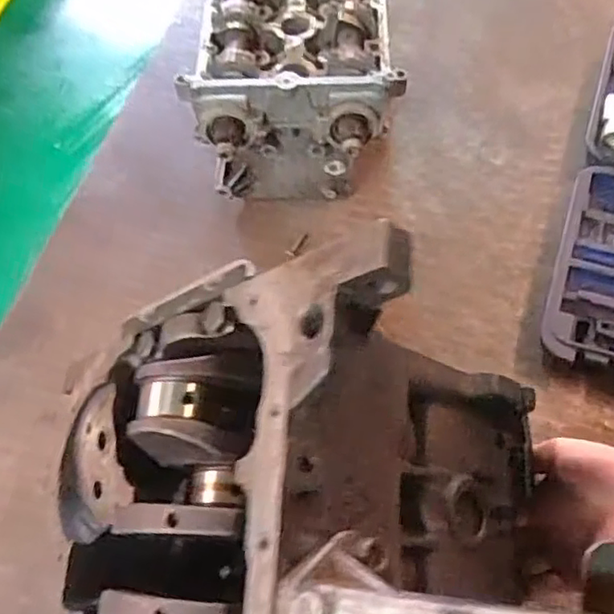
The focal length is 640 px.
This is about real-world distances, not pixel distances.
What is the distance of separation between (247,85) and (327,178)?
0.178 m

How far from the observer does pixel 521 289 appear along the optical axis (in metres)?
0.760

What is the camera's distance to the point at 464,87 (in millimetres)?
974

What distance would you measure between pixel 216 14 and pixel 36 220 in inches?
45.70

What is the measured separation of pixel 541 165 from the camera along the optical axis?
0.861m

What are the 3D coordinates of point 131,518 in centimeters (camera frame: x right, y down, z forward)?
(-9.4, 11.3, 33.3)

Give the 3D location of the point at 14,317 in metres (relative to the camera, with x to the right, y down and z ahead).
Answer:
(-0.348, 0.013, 0.765)

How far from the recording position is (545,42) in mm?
982

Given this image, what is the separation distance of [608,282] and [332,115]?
14.15 inches

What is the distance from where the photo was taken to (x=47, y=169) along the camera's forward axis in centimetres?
180.9

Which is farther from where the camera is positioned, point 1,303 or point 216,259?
point 1,303

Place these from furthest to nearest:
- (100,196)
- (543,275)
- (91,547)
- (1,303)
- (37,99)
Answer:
(37,99) → (1,303) → (100,196) → (543,275) → (91,547)

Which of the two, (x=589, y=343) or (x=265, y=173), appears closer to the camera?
(x=589, y=343)

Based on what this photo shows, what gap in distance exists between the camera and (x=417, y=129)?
3.001 feet

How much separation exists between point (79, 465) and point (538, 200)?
64.2cm

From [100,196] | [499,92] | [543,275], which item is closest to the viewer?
[543,275]

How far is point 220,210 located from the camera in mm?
848

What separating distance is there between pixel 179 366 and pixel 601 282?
1.771ft

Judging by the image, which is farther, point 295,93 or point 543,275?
point 543,275

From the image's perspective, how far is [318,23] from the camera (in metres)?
0.818

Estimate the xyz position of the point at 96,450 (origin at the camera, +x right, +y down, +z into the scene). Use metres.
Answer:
(-0.147, 0.101, 0.442)

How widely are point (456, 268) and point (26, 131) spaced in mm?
1471

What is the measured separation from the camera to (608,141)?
812 millimetres
